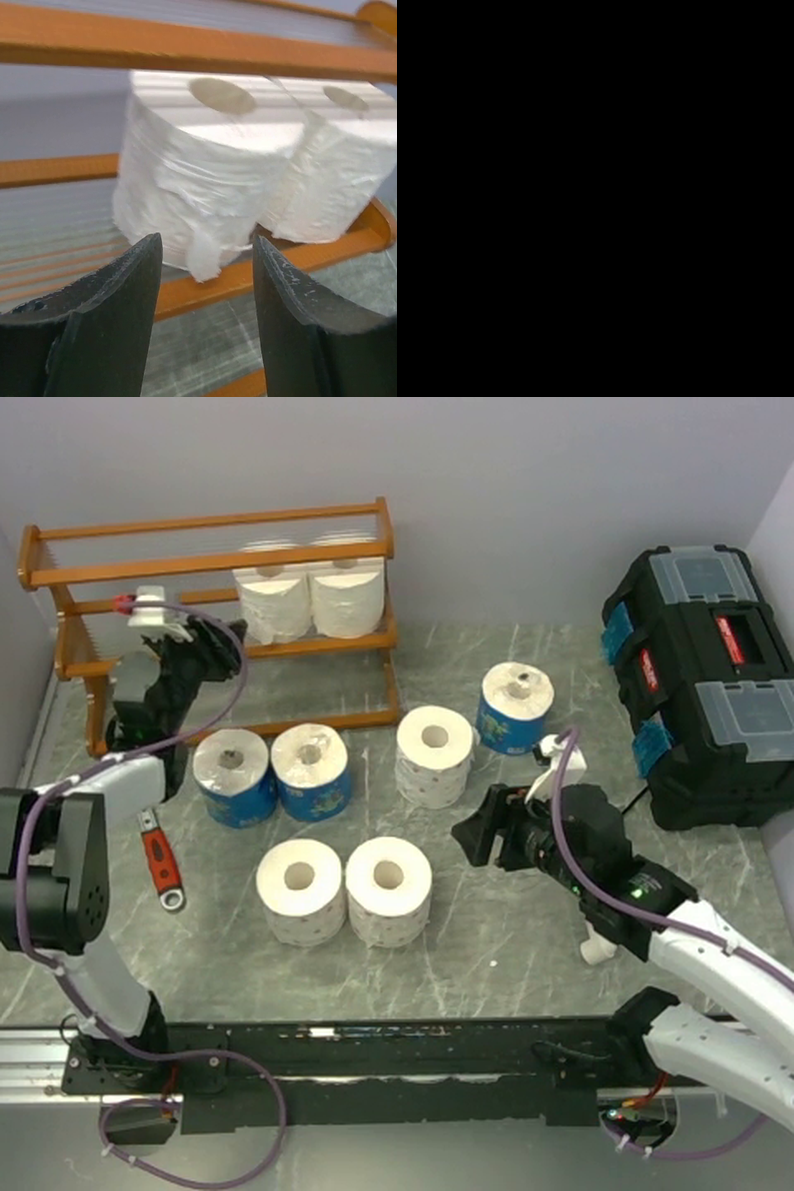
For the surface at column 78, row 35 versus the surface at column 235, row 152, the deeper object is the surface at column 235, row 152.
The rolls at pixel column 202, row 166 appears at a camera distance of 17.9 cm.
The segment joining the rolls at pixel column 202, row 166 and the surface at column 235, row 152 has a length of 1.8 cm.
distance from the surface at column 296, row 318 to the surface at column 384, row 264 is roughly 51.9 cm
Of the two, the surface at column 328, row 159 and the surface at column 39, row 312, the one nearest the camera is the surface at column 39, row 312.
The estimated depth of the surface at column 384, row 264 from the camera is 51.1 cm.
The surface at column 296, row 318 sits 6.7 cm from the camera.
